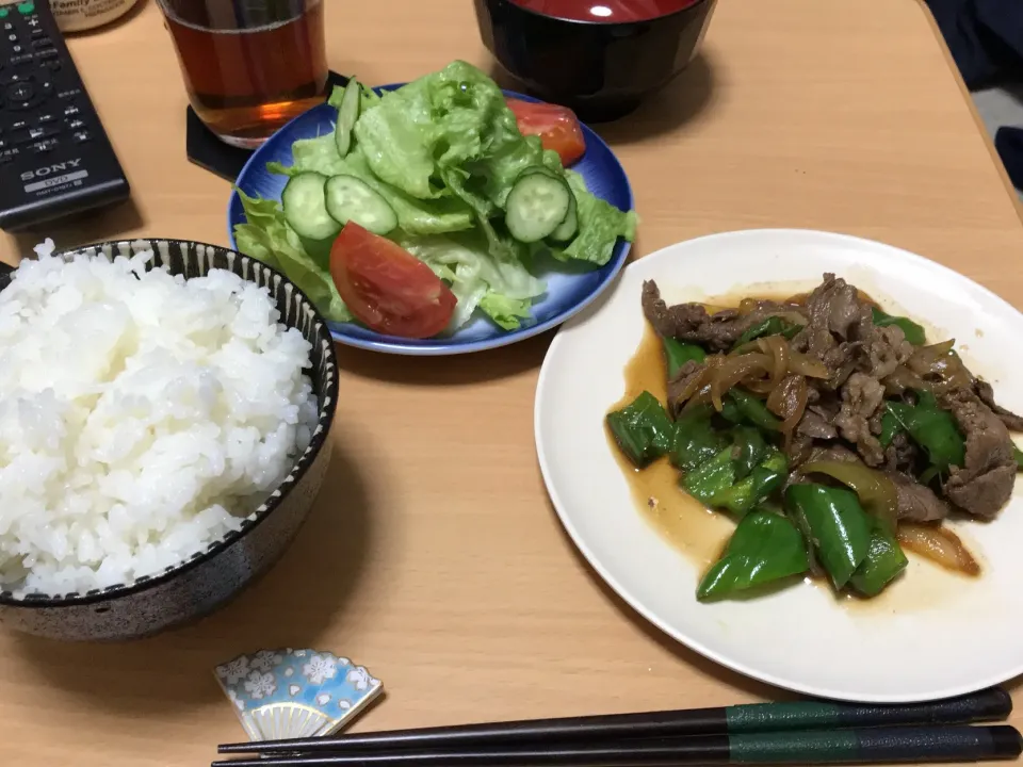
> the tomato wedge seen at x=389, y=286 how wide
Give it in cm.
Around 2.9 centimeters, I'd say.
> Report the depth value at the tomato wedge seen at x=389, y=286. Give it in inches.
Looks like 16.6 inches.
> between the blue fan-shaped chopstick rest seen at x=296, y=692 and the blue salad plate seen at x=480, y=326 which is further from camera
The blue salad plate is more distant.
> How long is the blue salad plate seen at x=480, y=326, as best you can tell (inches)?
Roughly 5.6 inches.
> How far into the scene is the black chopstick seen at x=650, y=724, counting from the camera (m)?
I'd say 0.342 meters.
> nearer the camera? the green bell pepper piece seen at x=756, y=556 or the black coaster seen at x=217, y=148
Should be the green bell pepper piece.
